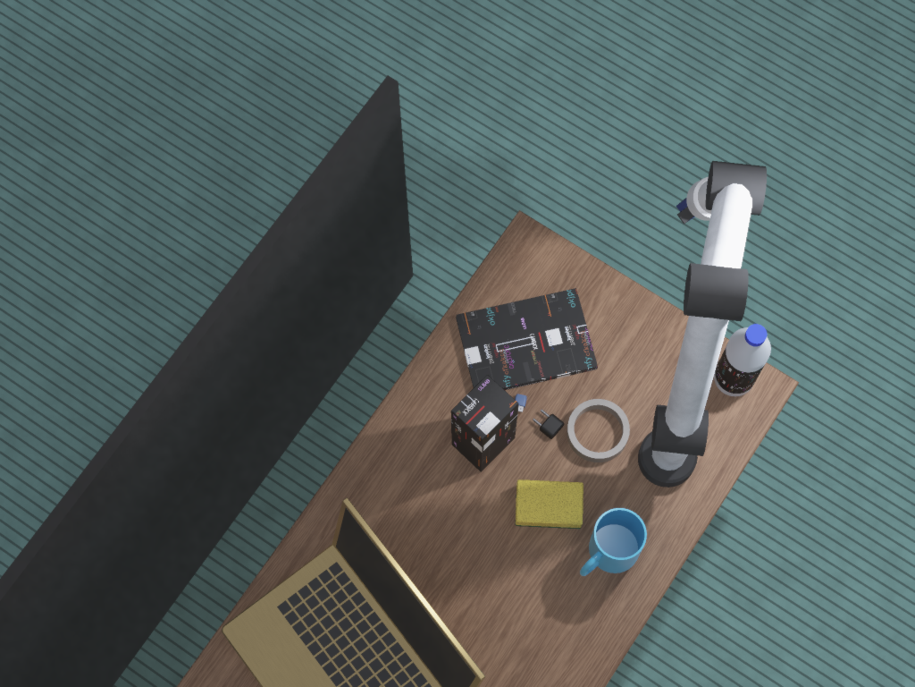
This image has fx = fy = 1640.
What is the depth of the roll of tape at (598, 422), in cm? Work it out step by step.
Real size ≈ 9.9 cm
Edges: (598, 399), (598, 462)
Size in pixels = 462 − 399 = 63 px
Depth = focal length × real size / size in pixels = 1640 × 9.9 / 63 = 257.7 cm
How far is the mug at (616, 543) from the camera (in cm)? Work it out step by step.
Real size ≈ 10.0 cm
Edges: (607, 572), (627, 509)
Size in pixels = √((627 − 607)² + (572 − 509)²) = 66 px
Depth = focal length × real size / size in pixels = 1640 × 10.0 / 66 = 248.5 cm
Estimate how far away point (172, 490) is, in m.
2.71
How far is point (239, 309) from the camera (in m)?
2.49
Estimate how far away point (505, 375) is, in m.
2.56
